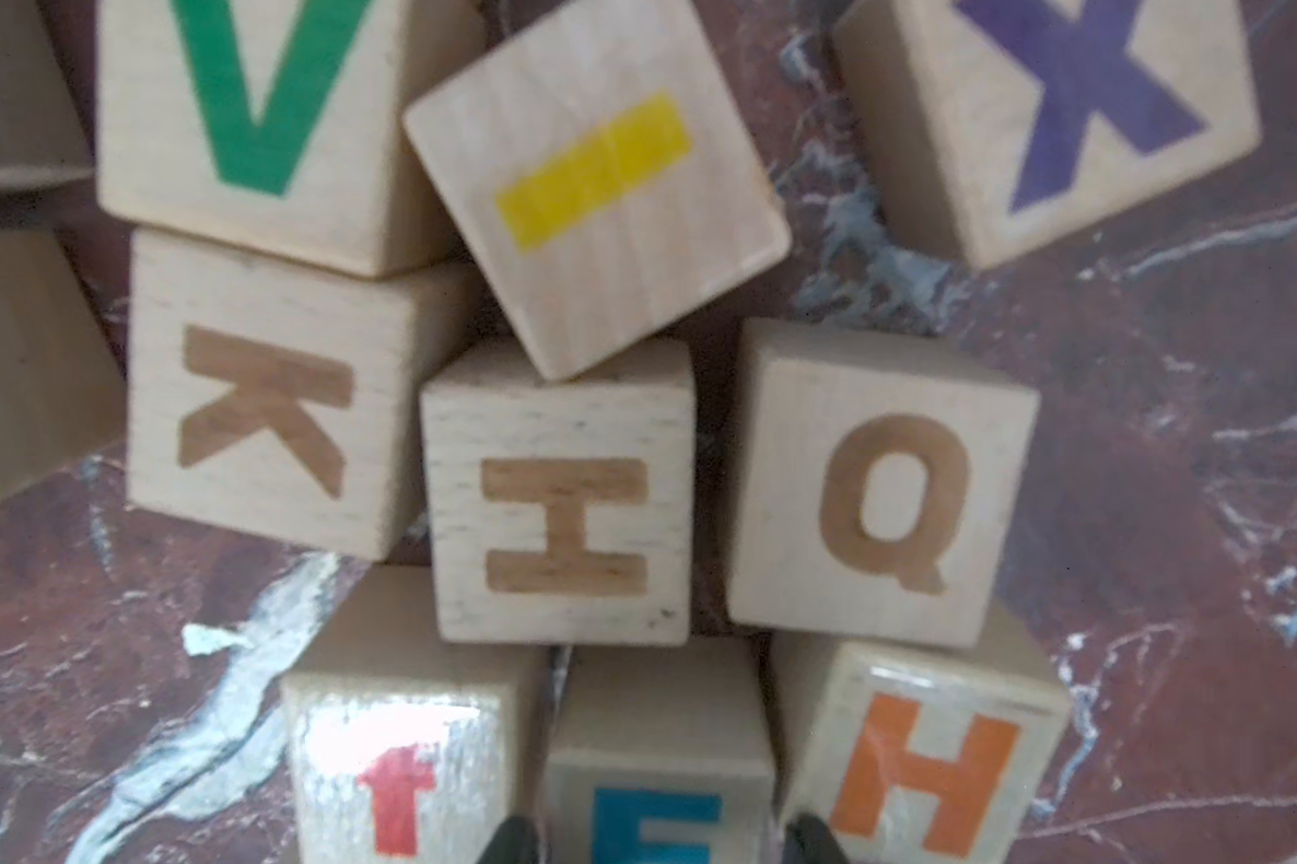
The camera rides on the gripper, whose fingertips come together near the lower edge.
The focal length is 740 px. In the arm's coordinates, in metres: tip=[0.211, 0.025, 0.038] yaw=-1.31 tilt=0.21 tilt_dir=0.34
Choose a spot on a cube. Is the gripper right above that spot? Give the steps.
Cube: pixel (1040, 48)
Spot straight below the gripper: (661, 854)
Error right in the picture ≈ 0.035 m
Error up in the picture ≈ 0.089 m
Picture right, in the arm's axes = (cos(yaw), sin(yaw)) = (cos(-1.31), sin(-1.31)) = (0.258, -0.966)
Picture up, in the arm's axes = (-sin(yaw), cos(yaw)) = (0.966, 0.258)
Move = error right · picture right + error up · picture up = 0.035 · (0.258, -0.966) + 0.089 · (0.966, 0.258) = (0.095, -0.011) m
Goal = tip + move = (0.211, 0.025) + (0.095, -0.011) = (0.306, 0.014) m
Distance to move = √(0.095² + (-0.011)²) = 0.096 m
Lined up (within 0.02 m)? 0.096 ≥ 0.02, so no
